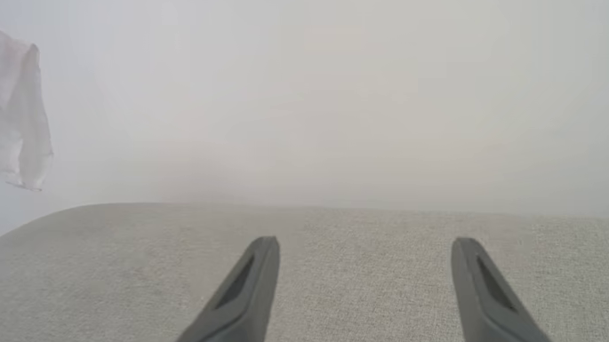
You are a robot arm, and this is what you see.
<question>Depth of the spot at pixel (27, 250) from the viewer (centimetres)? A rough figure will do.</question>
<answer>Roughly 53 cm.</answer>
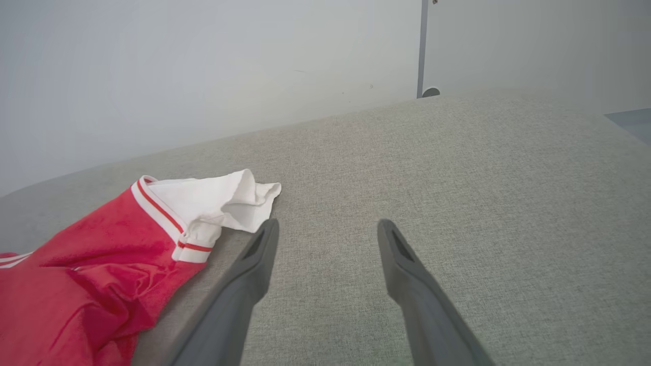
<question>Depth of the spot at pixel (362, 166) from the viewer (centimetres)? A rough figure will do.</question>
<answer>Roughly 28 cm.</answer>
